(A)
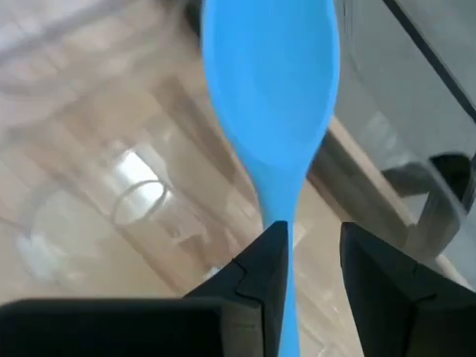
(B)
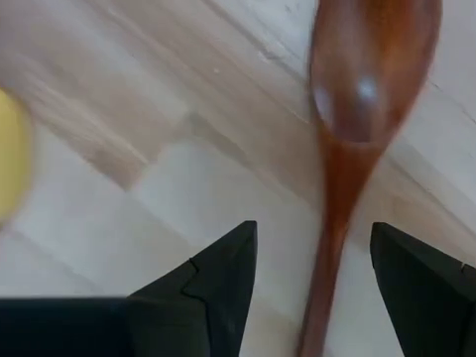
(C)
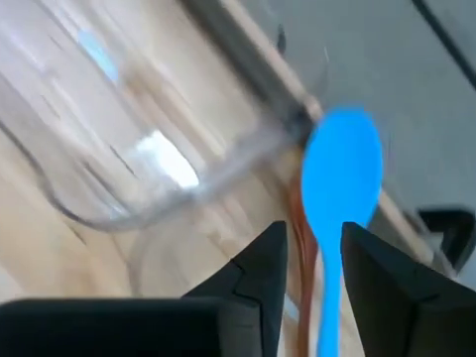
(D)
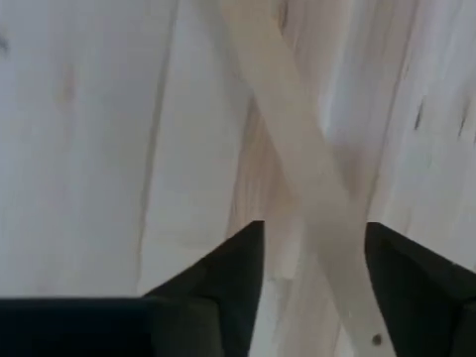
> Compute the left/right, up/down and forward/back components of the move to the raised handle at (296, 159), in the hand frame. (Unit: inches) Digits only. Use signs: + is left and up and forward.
(0.2, 0.1, 3.0)
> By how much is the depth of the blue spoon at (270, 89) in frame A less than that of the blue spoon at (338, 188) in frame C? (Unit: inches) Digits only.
3.3
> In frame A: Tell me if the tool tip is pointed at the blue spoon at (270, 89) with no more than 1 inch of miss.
no
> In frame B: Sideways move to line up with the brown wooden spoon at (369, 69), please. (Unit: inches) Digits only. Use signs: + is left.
-0.8
